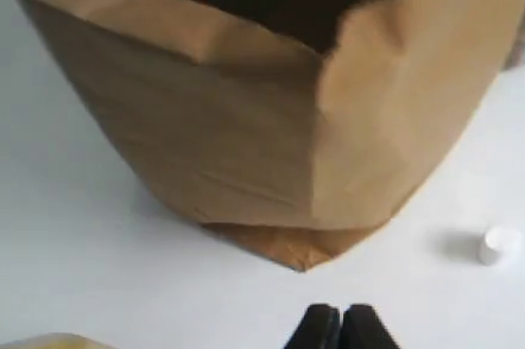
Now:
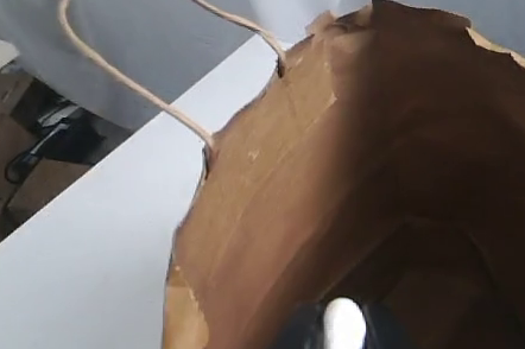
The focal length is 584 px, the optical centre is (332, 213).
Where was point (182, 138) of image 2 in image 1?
out of view
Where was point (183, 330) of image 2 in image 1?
out of view
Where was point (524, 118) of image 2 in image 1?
out of view
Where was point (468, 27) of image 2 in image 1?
out of view
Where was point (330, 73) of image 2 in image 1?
out of view
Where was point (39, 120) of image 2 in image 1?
out of view
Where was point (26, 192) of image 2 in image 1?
out of view
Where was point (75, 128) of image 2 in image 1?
out of view
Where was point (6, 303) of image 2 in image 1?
out of view
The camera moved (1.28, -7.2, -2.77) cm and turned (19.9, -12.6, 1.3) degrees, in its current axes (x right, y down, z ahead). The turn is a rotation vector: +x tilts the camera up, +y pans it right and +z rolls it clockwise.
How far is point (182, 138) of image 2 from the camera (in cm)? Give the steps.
In image 1: out of view, so can't triangulate
Estimated depth ~ 76.5 cm
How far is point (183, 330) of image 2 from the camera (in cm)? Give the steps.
In image 1: out of view, so can't triangulate
Estimated depth ~ 22.7 cm
